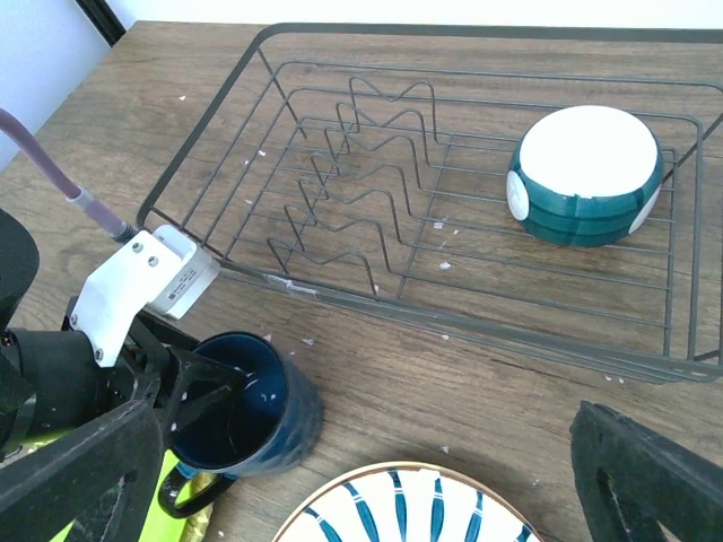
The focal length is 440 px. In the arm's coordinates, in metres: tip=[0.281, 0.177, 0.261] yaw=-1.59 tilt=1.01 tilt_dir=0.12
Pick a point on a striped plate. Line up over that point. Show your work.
Striped plate: at (400, 501)
Where the gripper would land: (438, 504)
Offset right in the image ~ -0.024 m
Offset up in the image ~ 0.002 m
Image right, in the arm's axes = (cos(yaw), sin(yaw)) = (cos(-1.59), sin(-1.59)) = (-0.019, -1.000)
Image up, in the arm's axes = (-sin(yaw), cos(yaw)) = (1.000, -0.019)
Move = offset right * image right + offset up * image up = -0.024 * (-0.019, -1.000) + 0.002 * (1.000, -0.019) = (0.002, 0.024) m
New position = tip + move = (0.281, 0.177) + (0.002, 0.024) = (0.283, 0.201) m
Distance to move = sqrt(0.002**2 + 0.024**2) = 0.024 m
Already lined up (within 0.02 m)? 0.024 >= 0.02, so no
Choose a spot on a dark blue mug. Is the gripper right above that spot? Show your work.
Dark blue mug: at (264, 448)
Where the gripper would land: (438, 504)
Offset right in the image ~ -0.098 m
Offset up in the image ~ 0.027 m
Image right, in the arm's axes = (cos(yaw), sin(yaw)) = (cos(-1.59), sin(-1.59)) = (-0.019, -1.000)
Image up, in the arm's axes = (-sin(yaw), cos(yaw)) = (1.000, -0.019)
Move = offset right * image right + offset up * image up = -0.098 * (-0.019, -1.000) + 0.027 * (1.000, -0.019) = (0.029, 0.097) m
New position = tip + move = (0.281, 0.177) + (0.029, 0.097) = (0.310, 0.274) m
Distance to move = sqrt(0.029**2 + 0.097**2) = 0.101 m
Lined up (within 0.02 m)? 0.101 >= 0.02, so no
